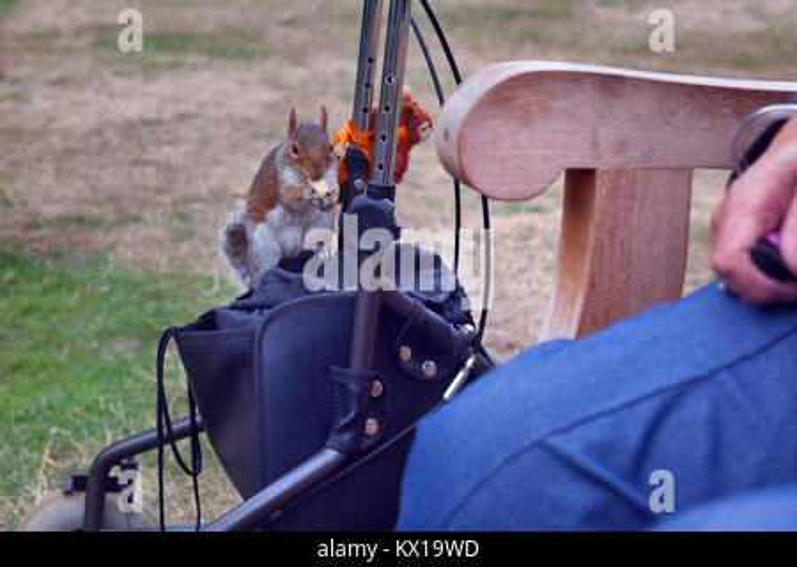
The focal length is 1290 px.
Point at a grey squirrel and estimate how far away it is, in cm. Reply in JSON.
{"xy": [284, 202], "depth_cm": 150.7}
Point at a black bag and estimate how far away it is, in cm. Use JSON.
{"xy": [316, 390], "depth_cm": 138.3}
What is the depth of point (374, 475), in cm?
141.3
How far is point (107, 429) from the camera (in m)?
2.29
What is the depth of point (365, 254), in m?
1.34
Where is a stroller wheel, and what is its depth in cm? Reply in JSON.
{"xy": [73, 514], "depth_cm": 176.9}
